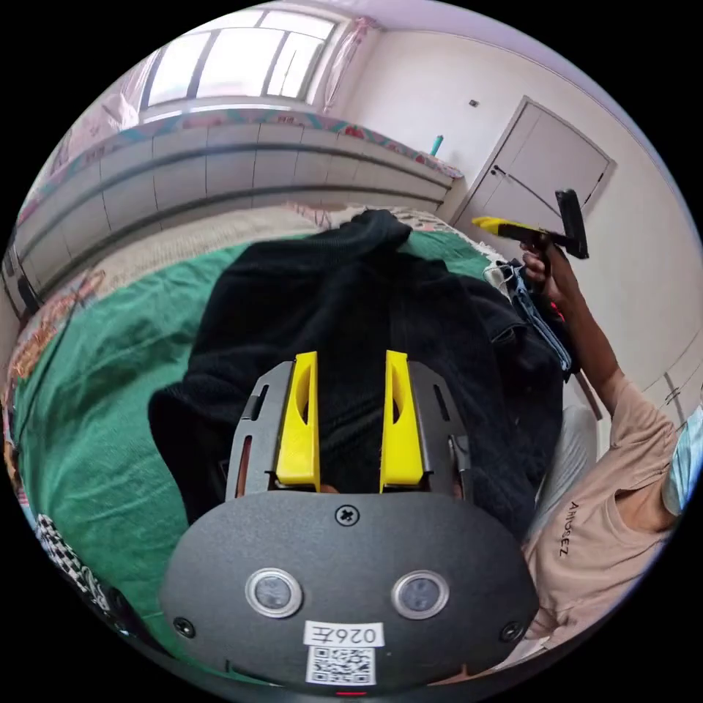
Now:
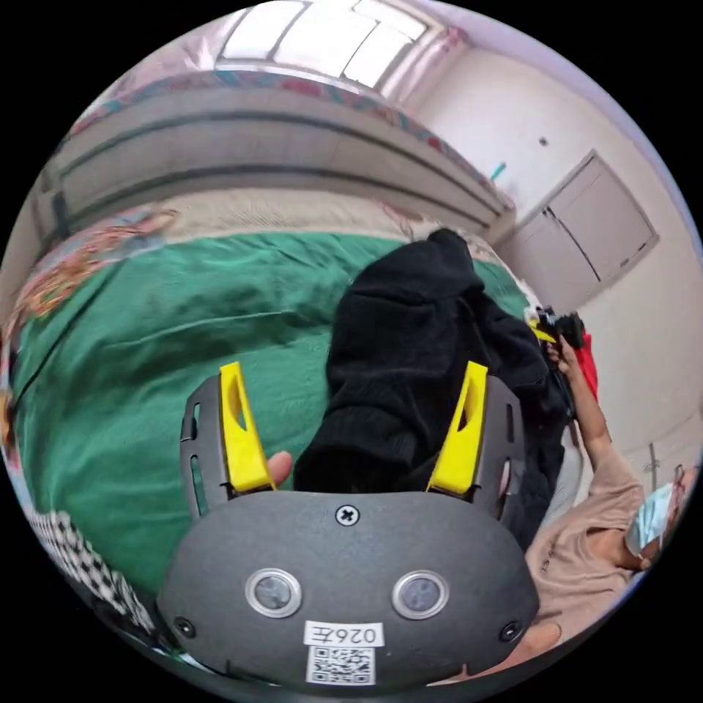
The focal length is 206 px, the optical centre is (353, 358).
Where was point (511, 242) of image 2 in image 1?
[467, 210]
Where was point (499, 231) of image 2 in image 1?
[453, 203]
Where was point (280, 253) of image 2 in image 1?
[170, 282]
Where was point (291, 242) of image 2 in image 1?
[182, 269]
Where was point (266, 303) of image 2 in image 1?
[155, 330]
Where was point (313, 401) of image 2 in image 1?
hidden
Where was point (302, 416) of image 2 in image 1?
hidden
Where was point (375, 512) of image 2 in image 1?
on the gripper
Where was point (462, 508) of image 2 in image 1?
on the gripper
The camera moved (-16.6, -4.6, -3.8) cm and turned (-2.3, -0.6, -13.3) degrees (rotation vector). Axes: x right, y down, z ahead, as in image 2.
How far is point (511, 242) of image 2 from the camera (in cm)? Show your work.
In image 1: (467, 210)
Lens distortion: too large to triangulate
Depth by eye ≈ 192.1 cm
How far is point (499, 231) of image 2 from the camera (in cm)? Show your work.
In image 1: (453, 203)
Lens distortion: too large to triangulate
Depth by eye ≈ 198.0 cm
